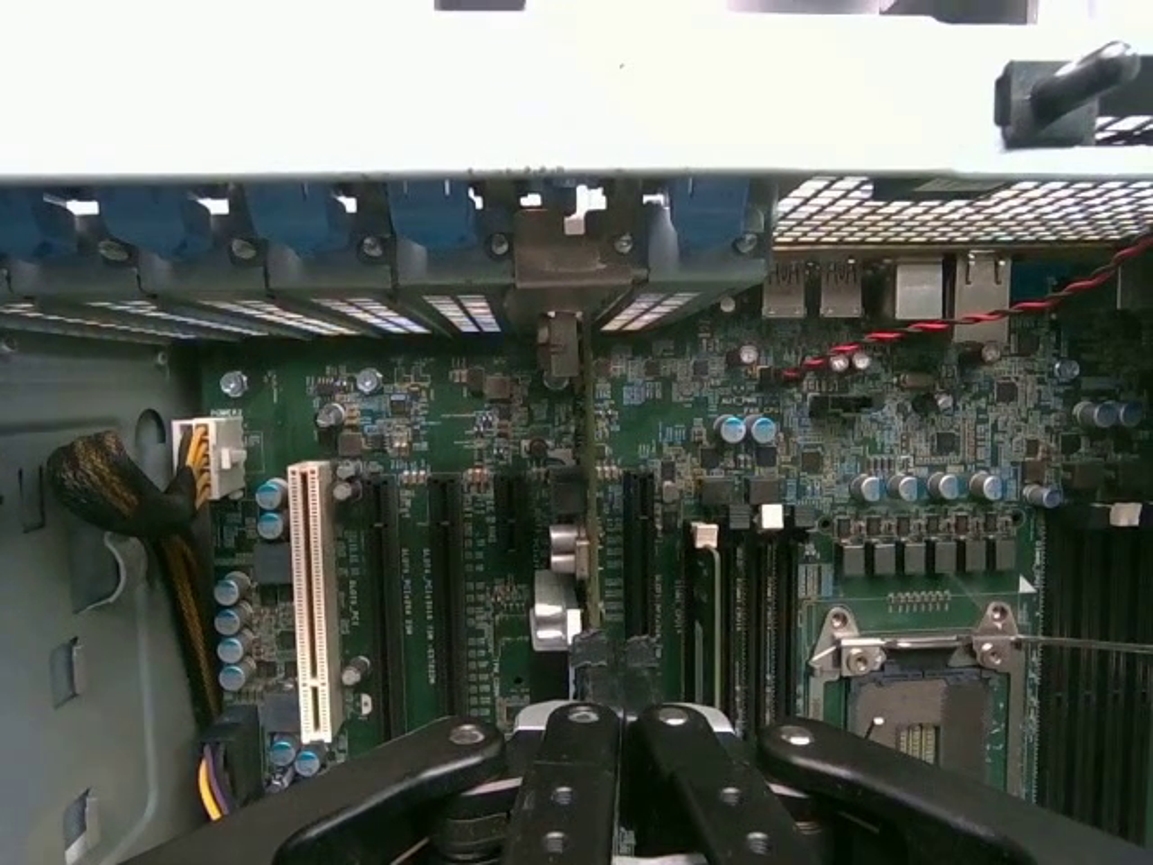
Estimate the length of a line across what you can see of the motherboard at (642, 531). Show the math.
True span ≈ 27.5 cm
Endpoints: (215, 526), (1047, 536)
Apparent span = √((1047 − 215)² + (536 − 526)²) = 832 px
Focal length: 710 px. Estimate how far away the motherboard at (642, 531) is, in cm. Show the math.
Depth = focal length × true span / apparent span = 710 × 27.5 / 832 = 23.5 cm
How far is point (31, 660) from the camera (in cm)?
15.4
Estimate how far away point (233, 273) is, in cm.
11.4
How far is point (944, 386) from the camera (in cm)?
23.3
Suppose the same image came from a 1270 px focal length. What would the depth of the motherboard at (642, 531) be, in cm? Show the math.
Depth = focal length × true span / apparent span = 1270 × 27.5 / 832 = 42.0 cm
